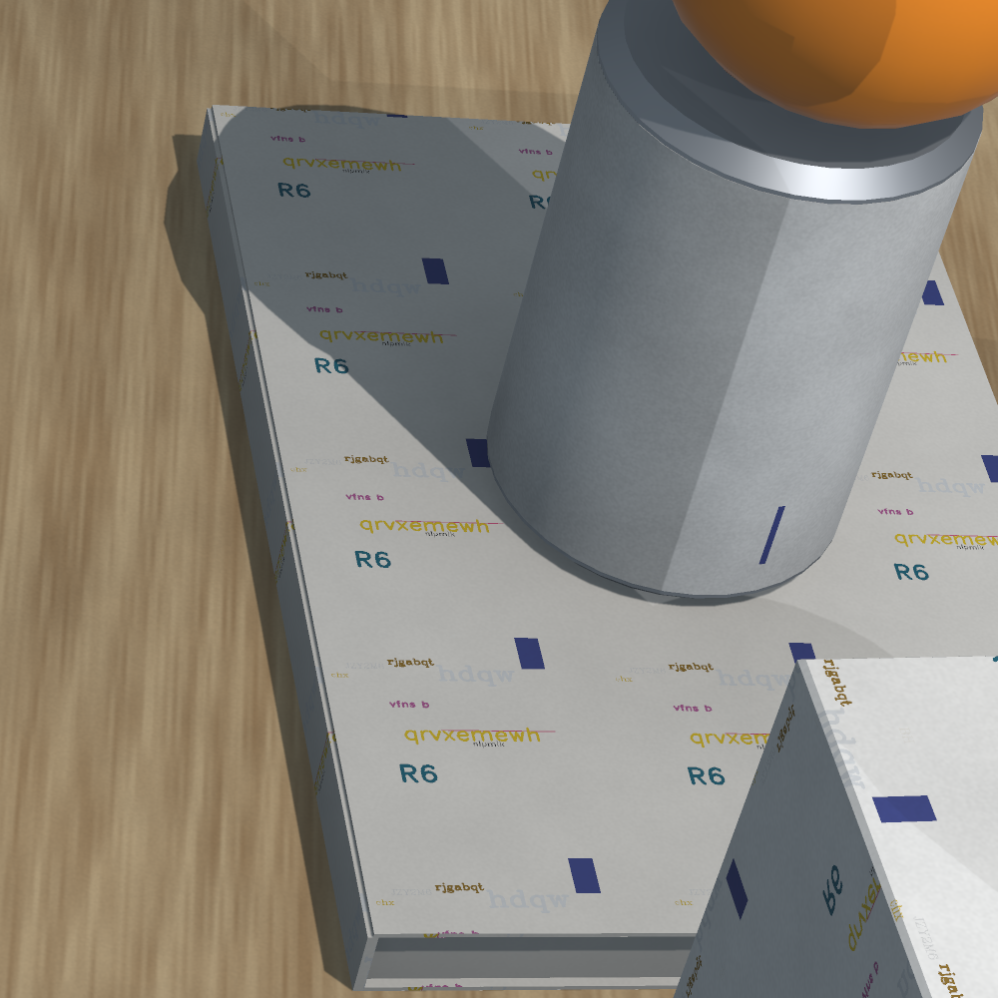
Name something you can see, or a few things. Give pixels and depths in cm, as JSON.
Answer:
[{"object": "can", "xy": [711, 316], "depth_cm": 73.2}]

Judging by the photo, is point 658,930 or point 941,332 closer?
point 658,930

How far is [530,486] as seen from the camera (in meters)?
0.780

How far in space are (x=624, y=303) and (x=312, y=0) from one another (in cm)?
21.9

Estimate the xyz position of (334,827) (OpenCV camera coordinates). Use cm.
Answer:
(-3.0, 6.1, 73.3)

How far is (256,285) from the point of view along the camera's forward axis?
82.8cm

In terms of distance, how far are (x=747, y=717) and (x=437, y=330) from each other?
0.117 metres

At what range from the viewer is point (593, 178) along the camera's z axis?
73.6cm

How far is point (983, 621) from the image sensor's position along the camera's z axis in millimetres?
799

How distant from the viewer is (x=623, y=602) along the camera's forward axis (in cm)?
78.1

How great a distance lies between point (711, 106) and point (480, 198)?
0.152m

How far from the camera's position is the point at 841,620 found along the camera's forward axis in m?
0.790

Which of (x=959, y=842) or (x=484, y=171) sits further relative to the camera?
(x=484, y=171)

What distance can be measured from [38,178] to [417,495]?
0.430 feet

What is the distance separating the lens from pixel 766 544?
77.5 centimetres

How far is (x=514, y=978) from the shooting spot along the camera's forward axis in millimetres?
725

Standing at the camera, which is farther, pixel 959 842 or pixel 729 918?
pixel 729 918

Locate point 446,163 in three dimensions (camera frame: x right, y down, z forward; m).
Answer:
(-0.012, -0.074, 0.872)
